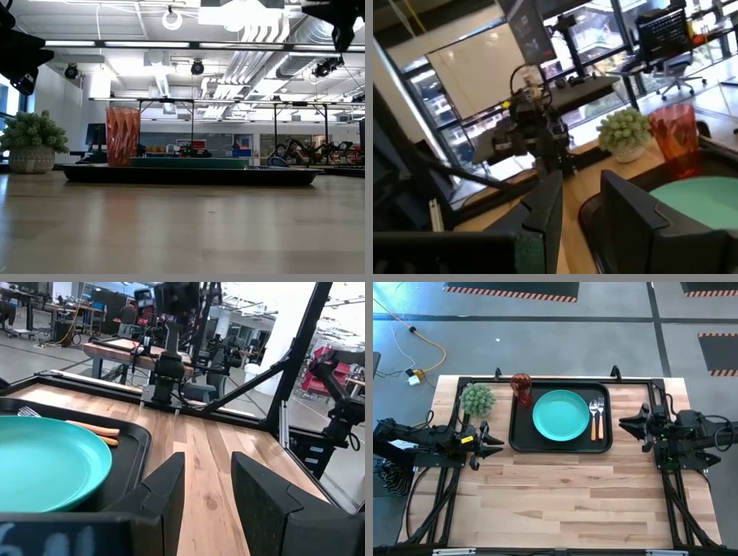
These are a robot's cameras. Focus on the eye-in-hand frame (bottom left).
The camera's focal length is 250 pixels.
If the end effector should aim straight at the plate @ (12, 465), what in-plane move is needed? (in centimeters)
26.6 centimeters left / 12.5 centimeters down
How far forward of the tool tip is the plate @ (12, 465), along the tool axis? (in centimeters)
21.2 centimeters
